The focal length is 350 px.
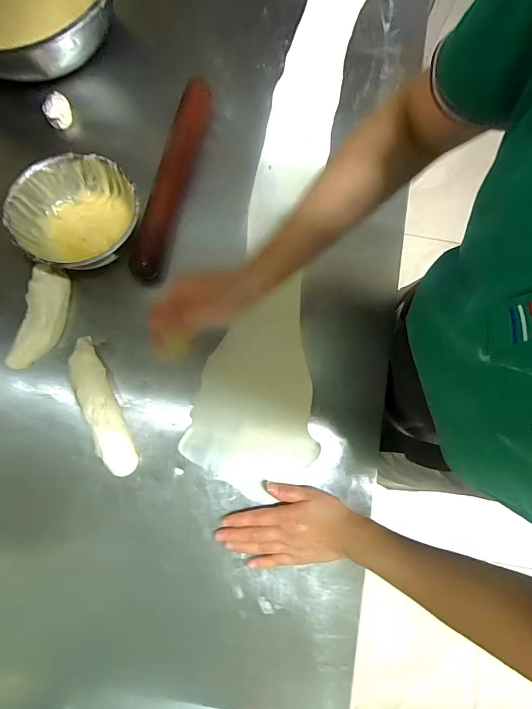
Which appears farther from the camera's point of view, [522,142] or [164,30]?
[164,30]

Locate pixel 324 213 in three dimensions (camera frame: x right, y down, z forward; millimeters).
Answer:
(57, -138, 346)

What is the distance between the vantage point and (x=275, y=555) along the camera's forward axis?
43.6cm

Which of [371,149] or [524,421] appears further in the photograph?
[371,149]

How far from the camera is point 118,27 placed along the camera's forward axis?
64.5cm

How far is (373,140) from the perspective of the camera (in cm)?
33.3

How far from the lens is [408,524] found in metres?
0.778

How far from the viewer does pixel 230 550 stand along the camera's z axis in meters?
0.441

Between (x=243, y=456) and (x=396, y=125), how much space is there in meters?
0.408

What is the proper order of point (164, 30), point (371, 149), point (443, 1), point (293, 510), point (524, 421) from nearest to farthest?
1. point (524, 421)
2. point (371, 149)
3. point (293, 510)
4. point (164, 30)
5. point (443, 1)

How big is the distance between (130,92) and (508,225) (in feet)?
2.545

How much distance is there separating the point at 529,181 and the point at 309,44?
0.596m

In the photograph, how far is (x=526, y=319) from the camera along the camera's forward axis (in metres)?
0.183

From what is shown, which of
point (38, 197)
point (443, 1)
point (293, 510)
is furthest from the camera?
point (443, 1)

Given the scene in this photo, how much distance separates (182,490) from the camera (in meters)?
0.461

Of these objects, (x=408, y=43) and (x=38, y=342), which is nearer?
(x=38, y=342)

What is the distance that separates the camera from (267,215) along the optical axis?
20.93 inches

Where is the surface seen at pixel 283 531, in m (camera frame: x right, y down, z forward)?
(0.021, 0.219, 0.429)

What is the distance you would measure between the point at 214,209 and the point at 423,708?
1.653 meters

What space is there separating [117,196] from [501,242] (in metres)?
0.490

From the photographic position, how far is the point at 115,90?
0.659 meters

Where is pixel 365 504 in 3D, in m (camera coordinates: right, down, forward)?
(0.132, 0.200, 0.462)

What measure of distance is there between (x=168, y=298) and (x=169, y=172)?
0.260 metres
